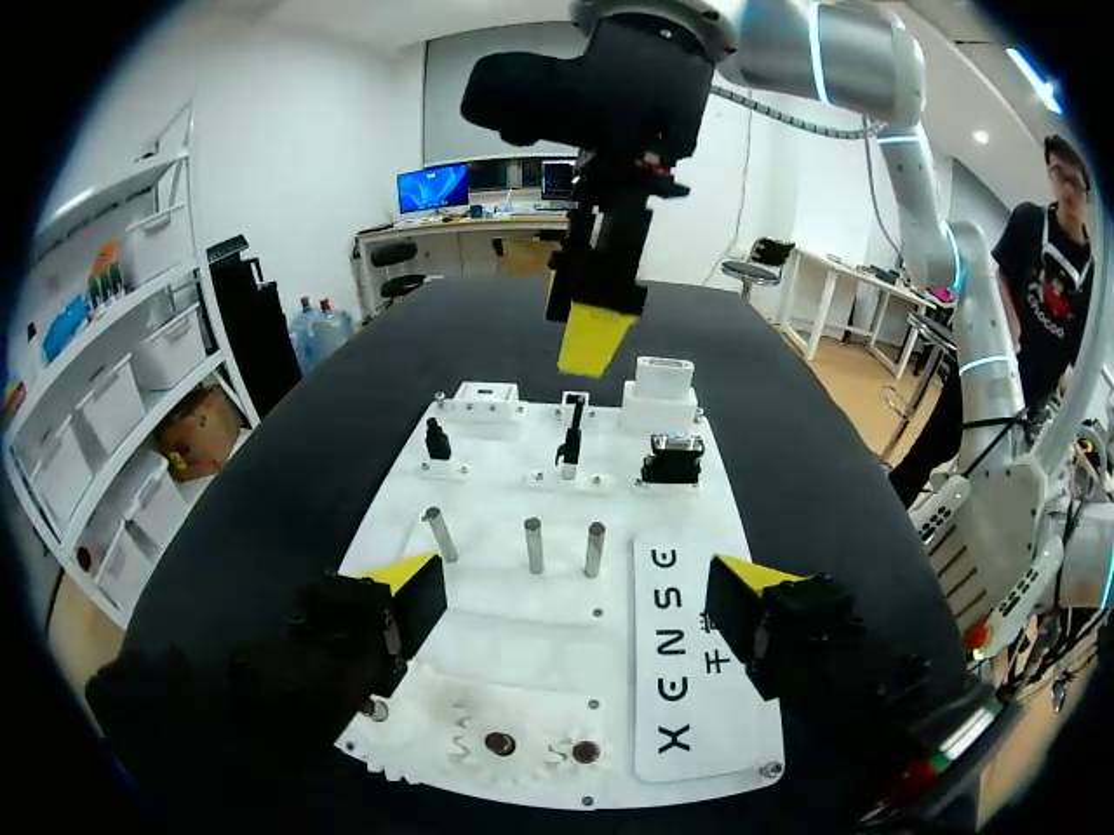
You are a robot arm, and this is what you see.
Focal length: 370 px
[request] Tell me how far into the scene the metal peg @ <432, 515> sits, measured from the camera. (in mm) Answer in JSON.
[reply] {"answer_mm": 168}
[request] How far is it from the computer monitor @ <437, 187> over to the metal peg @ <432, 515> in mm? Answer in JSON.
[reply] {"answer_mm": 3071}
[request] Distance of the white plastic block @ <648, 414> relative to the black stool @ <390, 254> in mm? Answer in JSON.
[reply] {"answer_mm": 2213}
